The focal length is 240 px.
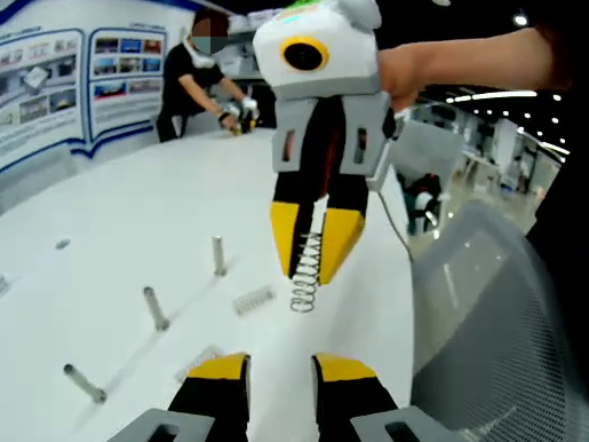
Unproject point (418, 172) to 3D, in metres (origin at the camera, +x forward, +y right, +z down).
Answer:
(1.203, 0.683, -0.278)

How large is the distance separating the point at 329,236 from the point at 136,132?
103.53 inches

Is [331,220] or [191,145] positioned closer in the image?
[331,220]

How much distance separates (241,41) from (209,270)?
300.1 centimetres

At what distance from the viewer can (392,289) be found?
0.323 meters

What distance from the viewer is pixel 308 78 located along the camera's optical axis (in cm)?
13.5

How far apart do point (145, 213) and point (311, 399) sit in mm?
466

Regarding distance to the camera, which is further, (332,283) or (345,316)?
(332,283)

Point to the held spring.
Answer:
(302, 282)

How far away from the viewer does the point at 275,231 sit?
0.156 meters

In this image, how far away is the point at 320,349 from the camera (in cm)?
22.8

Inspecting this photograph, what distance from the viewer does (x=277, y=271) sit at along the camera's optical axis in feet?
1.096

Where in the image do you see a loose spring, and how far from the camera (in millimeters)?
[255, 301], 270 millimeters

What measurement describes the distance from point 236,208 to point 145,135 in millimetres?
2349

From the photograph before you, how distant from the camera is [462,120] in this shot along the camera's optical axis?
4.419 meters

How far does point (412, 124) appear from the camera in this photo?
123.0 centimetres

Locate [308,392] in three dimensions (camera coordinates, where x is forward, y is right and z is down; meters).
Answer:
(0.182, 0.016, 0.156)

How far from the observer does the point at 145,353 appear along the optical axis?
0.617 ft
